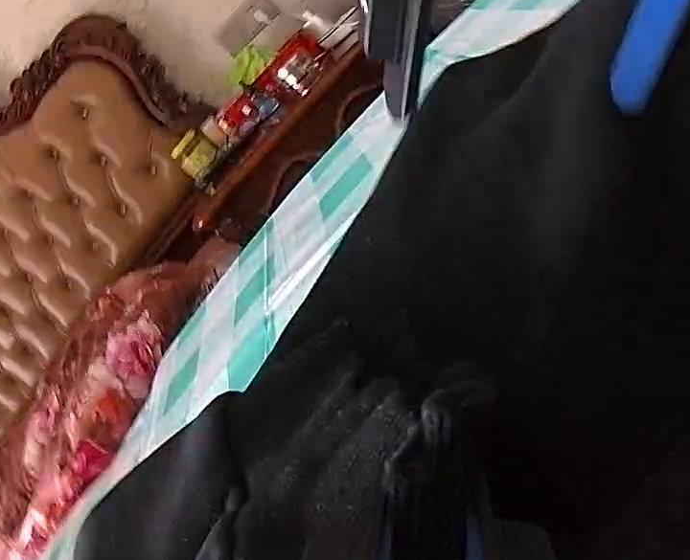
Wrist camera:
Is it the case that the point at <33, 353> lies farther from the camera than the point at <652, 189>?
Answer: yep
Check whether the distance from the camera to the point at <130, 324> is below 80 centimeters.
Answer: nope
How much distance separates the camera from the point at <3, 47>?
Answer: It's roughly 133 centimeters from the lens.
